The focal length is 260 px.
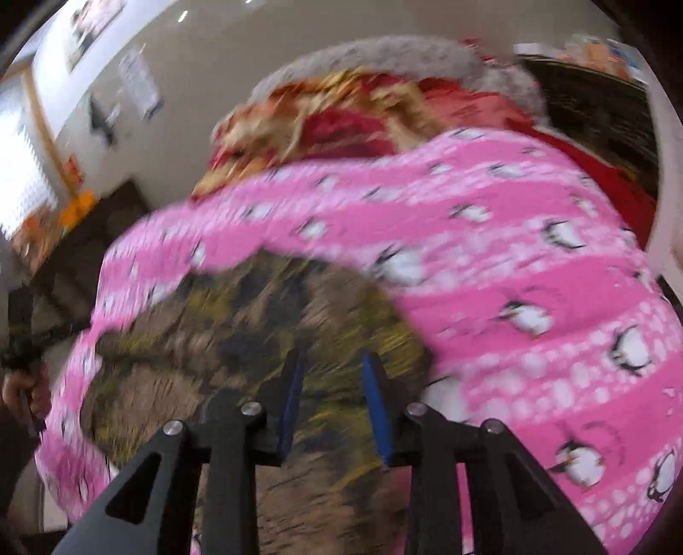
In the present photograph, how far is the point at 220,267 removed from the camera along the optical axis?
0.324m

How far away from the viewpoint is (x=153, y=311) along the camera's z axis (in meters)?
0.322

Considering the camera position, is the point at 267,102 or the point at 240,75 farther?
the point at 240,75

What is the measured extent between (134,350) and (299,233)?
28.4 centimetres

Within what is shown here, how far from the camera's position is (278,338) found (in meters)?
0.236

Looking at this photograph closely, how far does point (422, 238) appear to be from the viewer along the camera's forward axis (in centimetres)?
25.6

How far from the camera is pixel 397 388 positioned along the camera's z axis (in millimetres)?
88

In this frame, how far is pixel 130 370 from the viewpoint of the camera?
260mm

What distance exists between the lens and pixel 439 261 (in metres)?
0.242

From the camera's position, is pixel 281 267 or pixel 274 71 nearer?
pixel 281 267

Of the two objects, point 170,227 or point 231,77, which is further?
point 231,77

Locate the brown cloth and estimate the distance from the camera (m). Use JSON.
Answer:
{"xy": [239, 350], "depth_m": 0.239}

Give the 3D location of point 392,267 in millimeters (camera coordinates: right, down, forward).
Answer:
(62, -24, 258)

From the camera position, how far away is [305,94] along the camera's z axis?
0.667 metres

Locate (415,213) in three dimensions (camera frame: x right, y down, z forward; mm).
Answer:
(98, -89, 280)

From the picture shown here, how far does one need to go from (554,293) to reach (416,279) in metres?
0.138

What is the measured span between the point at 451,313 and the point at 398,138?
58.8cm

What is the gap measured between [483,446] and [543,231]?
0.811 ft
